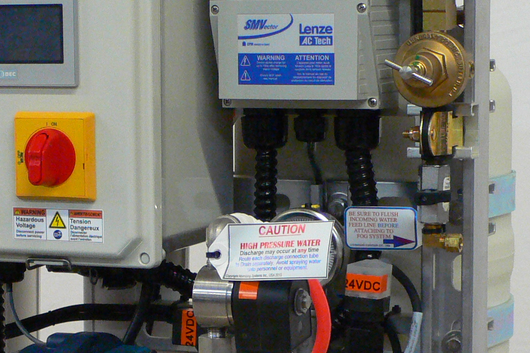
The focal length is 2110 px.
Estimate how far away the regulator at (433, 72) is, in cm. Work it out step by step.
Opposite edges: (385, 64), (472, 64)
True span ≈ 6.4 cm
Span in pixels = 472 − 385 = 87 px
Depth = focal length × true span / span in pixels = 2110 × 6.4 / 87 = 155.2 cm
